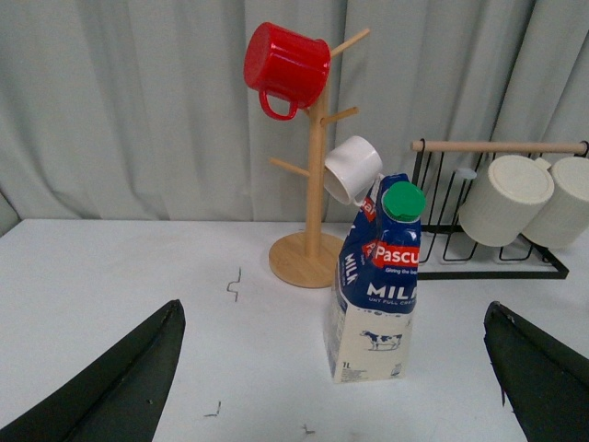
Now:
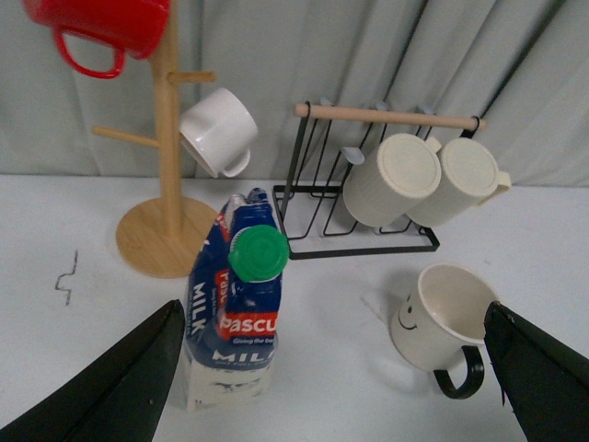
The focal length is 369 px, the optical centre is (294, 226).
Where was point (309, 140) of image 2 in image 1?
[423, 181]
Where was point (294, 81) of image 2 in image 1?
[408, 131]
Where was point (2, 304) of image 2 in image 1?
[192, 298]
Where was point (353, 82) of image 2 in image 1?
[459, 126]
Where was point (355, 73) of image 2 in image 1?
[460, 118]
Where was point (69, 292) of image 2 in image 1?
[236, 293]
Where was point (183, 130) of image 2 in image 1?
[327, 164]
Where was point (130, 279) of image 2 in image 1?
[280, 287]
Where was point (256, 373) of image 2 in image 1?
[400, 320]
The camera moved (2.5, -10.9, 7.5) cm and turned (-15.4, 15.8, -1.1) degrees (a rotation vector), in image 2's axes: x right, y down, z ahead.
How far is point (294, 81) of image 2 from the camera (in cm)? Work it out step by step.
Same point in image 1: (408, 131)
Lens distortion: small
Corrected for the turn = (408, 131) rotated by (15.4, -15.8, 1.1) degrees = (312, 23)
Disparity in y = 23 − 81 = -58 px
Pixels from centre = 23 − 226 = -203 px
Depth = (focal length × move down − pixels from centre × move ahead) / disparity = (369 × (-10.9) − (-203) × 7.5) / (-58) = (-4022.1 − (-1522.5)) / (-58) = -2499.6 / (-58) = 43.1 cm
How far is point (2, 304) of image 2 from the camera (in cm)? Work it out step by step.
Same point in image 1: (192, 298)
Lens distortion: small
Corrected for the turn = (192, 298) rotated by (15.4, -15.8, 1.1) degrees = (72, 197)
Disparity in y = 197 − 304 = -107 px
Pixels from centre = 197 − 226 = -29 px
Depth = (focal length × move down − pixels from centre × move ahead) / disparity = (369 × (-10.9) − (-29) × 7.5) / (-107) = (-4022.1 − (-217.5)) / (-107) = -3804.6 / (-107) = 35.6 cm
